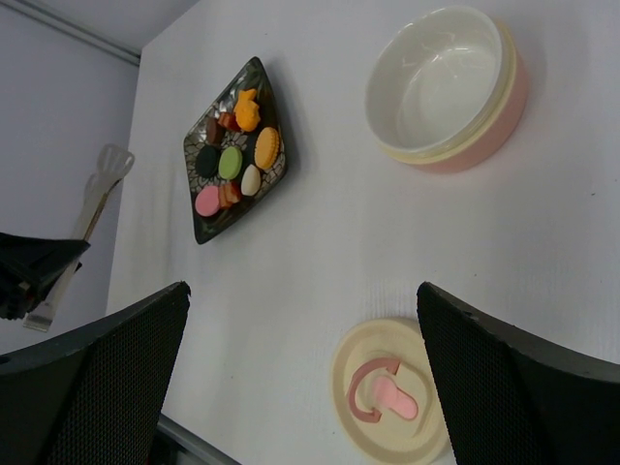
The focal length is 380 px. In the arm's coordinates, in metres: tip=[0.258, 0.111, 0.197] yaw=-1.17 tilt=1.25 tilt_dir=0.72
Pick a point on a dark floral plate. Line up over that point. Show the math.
Dark floral plate: pixel (253, 77)
Going straight down, the gripper lands at: (474, 308)
Error right in the picture ≈ -0.232 m
Error up in the picture ≈ 0.296 m
Picture right, in the arm's axes = (cos(yaw), sin(yaw)) = (cos(-1.17), sin(-1.17)) = (0.390, -0.921)
Picture up, in the arm's axes = (-sin(yaw), cos(yaw)) = (0.921, 0.390)
Move = error right · picture right + error up · picture up = -0.232 · (0.390, -0.921) + 0.296 · (0.921, 0.390) = (0.182, 0.329) m
Goal = tip + move = (0.258, 0.111) + (0.182, 0.329) = (0.440, 0.440) m
Distance to move = √(0.182² + 0.329²) = 0.376 m
Lined up before the move (within 0.02 m)? 0.376 ≥ 0.02, so no
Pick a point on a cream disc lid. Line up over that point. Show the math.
Cream disc lid: pixel (384, 392)
Going straight down, the gripper lands at: (474, 308)
Error right in the picture ≈ -0.073 m
Error up in the picture ≈ -0.065 m
Picture right, in the arm's axes = (cos(yaw), sin(yaw)) = (cos(-1.17), sin(-1.17)) = (0.390, -0.921)
Picture up, in the arm's axes = (-sin(yaw), cos(yaw)) = (0.921, 0.390)
Move = error right · picture right + error up · picture up = -0.073 · (0.390, -0.921) + (-0.065) · (0.921, 0.390) = (-0.088, 0.042) m
Goal = tip + move = (0.258, 0.111) + (-0.088, 0.042) = (0.170, 0.153) m
Distance to move = √((-0.088)² + 0.042²) = 0.098 m
Lined up before the move (within 0.02 m)? 0.098 ≥ 0.02, so no
